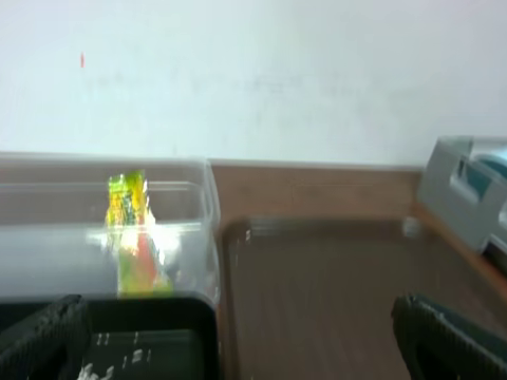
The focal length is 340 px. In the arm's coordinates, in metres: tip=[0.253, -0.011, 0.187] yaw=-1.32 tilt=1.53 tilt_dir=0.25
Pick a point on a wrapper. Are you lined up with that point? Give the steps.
Wrapper: at (137, 243)
Spot straight below the gripper: below the picture
Error right in the picture ≈ -0.089 m
Error up in the picture ≈ 0.208 m
Picture right, in the arm's axes = (cos(yaw), sin(yaw)) = (cos(-1.32), sin(-1.32)) = (0.248, -0.969)
Picture up, in the arm's axes = (-sin(yaw), cos(yaw)) = (0.969, 0.248)
Move = error right × picture right + error up × picture up = -0.089 × (0.248, -0.969) + 0.208 × (0.969, 0.248) = (0.179, 0.138) m
Goal = tip + move = (0.253, -0.011) + (0.179, 0.138) = (0.432, 0.127) m
Length of the move = √(0.179² + 0.138²) = 0.226 m
Lined up (within 0.02 m)? 0.226 ≥ 0.02, so no
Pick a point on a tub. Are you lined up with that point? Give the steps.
Tub: at (6, 243)
Spot straight below the gripper: below the picture
Error right in the picture ≈ -0.252 m
Error up in the picture ≈ 0.247 m
Picture right, in the arm's axes = (cos(yaw), sin(yaw)) = (cos(-1.32), sin(-1.32)) = (0.248, -0.969)
Picture up, in the arm's axes = (-sin(yaw), cos(yaw)) = (0.969, 0.248)
Move = error right × picture right + error up × picture up = -0.252 × (0.248, -0.969) + 0.247 × (0.969, 0.248) = (0.177, 0.305) m
Goal = tip + move = (0.253, -0.011) + (0.177, 0.305) = (0.430, 0.294) m
Length of the move = √(0.177² + 0.305²) = 0.353 m
Lined up (within 0.02 m)? 0.353 ≥ 0.02, so no
